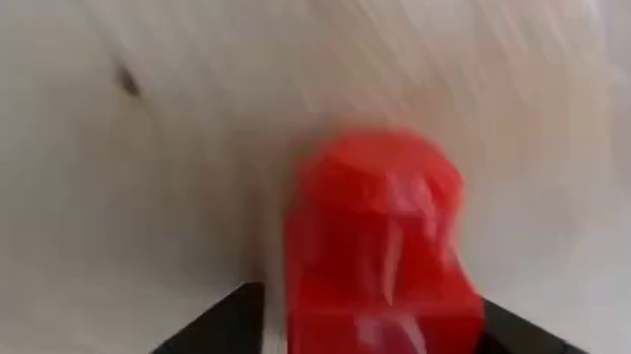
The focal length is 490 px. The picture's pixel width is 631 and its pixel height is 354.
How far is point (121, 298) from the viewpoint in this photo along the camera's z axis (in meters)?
0.106

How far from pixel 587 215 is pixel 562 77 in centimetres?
3.3

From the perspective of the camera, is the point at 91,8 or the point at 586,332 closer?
the point at 91,8

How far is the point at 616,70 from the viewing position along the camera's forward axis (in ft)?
0.301

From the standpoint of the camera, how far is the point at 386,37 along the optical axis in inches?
3.38

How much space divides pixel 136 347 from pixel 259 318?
0.041 meters

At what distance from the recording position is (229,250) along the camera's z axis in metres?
0.103

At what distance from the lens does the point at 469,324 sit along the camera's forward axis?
0.075 meters

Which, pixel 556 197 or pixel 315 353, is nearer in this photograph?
pixel 315 353

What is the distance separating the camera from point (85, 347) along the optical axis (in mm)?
111

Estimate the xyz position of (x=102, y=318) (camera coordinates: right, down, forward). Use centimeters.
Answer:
(-4.9, 3.2, 10.8)

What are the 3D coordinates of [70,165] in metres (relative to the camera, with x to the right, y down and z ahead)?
(-0.046, -0.002, 0.091)

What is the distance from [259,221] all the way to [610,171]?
0.072 m

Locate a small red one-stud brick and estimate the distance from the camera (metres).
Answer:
[376,230], 0.074 metres

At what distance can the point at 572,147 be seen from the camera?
0.098 metres

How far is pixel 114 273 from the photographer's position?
0.338ft

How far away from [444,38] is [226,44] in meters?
0.037
